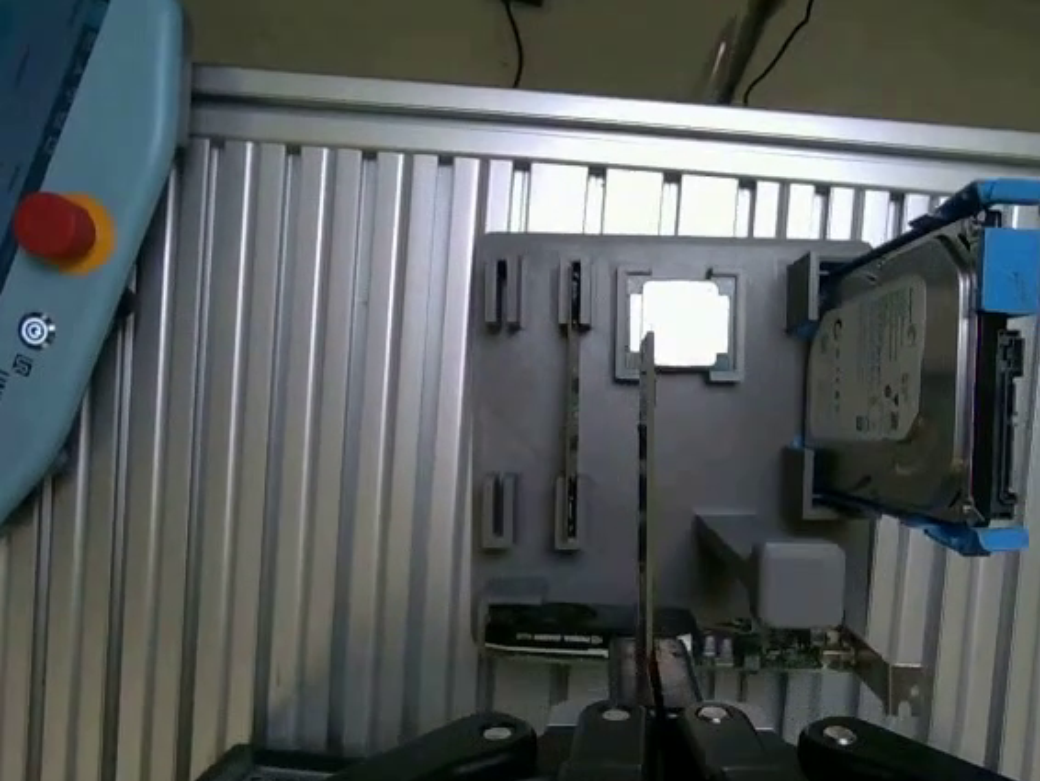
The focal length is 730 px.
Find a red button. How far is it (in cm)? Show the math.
Position in the image: (56, 228)
Edges: (54, 193), (54, 260)
Apparent size = 260 - 193 = 67 px
True size: about 2.9 cm
Distance from the camera = focal length * true size / apparent size = 730 * 2.9 / 67 = 31.6 cm
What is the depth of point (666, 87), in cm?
122.6
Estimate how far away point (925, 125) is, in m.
0.38
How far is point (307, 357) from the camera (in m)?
0.38
